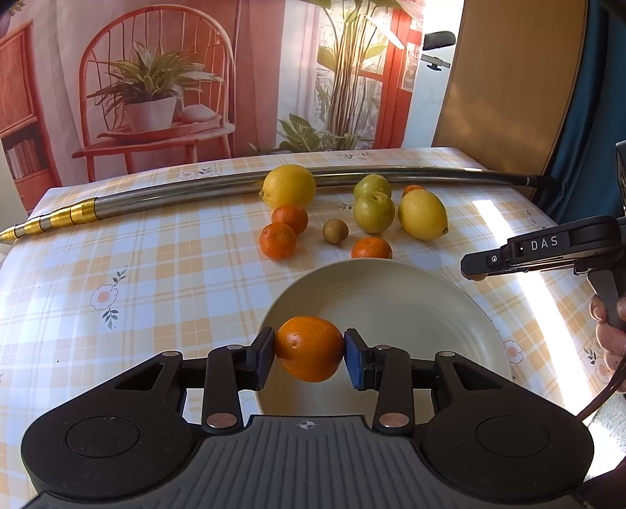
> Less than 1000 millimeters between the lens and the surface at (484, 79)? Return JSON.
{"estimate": true}
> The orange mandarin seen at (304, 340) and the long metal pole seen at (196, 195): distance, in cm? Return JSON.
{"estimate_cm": 27.4}
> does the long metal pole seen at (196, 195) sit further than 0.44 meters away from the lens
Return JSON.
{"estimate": false}
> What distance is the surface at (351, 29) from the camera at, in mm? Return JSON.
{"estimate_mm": 551}
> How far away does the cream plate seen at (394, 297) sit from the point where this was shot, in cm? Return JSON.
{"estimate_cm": 25.5}
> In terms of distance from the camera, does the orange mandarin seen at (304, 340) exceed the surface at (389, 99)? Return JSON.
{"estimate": false}
